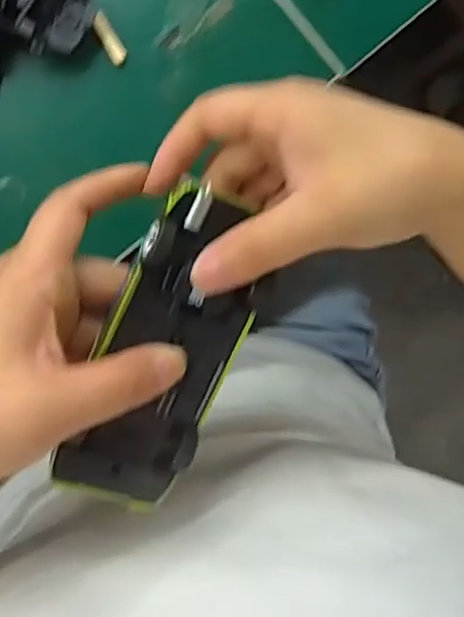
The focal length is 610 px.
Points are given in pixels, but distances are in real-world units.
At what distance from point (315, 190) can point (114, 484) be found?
143mm

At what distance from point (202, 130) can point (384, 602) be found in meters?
0.192

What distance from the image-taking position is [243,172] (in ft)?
0.886

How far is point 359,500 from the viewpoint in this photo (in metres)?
0.285

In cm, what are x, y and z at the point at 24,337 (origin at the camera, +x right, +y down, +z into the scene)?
(-7.4, 0.8, 22.5)

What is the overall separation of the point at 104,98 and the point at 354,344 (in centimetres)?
30.7

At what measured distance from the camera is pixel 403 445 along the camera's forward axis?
1180 millimetres

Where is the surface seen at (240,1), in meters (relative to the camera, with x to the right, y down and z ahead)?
(0.004, -0.173, 0.315)

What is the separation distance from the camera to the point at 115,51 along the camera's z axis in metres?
0.305

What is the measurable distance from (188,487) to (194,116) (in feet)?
0.590

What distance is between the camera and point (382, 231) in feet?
0.738

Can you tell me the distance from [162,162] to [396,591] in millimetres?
189

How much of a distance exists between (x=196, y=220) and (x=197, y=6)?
0.496 feet

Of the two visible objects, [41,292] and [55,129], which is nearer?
[41,292]

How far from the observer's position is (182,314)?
0.246 m

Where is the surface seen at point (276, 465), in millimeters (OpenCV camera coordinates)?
(22, 73, 318)

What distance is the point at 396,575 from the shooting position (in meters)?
0.249

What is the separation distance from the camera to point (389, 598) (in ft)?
0.795

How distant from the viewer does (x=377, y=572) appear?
0.252 m
